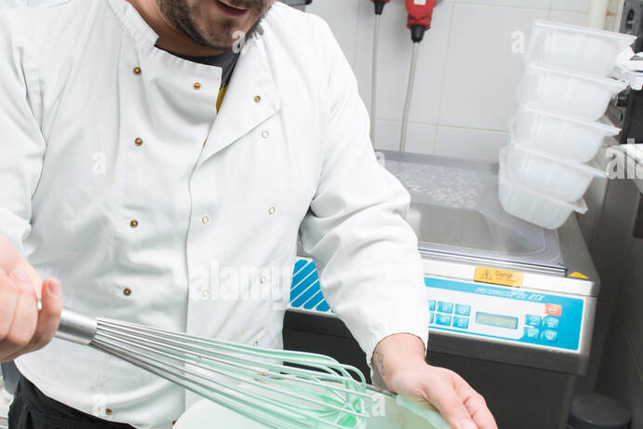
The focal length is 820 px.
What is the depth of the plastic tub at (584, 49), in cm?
170.3
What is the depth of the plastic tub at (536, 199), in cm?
188.4
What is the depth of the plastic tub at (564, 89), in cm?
172.1
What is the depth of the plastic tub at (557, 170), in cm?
181.2
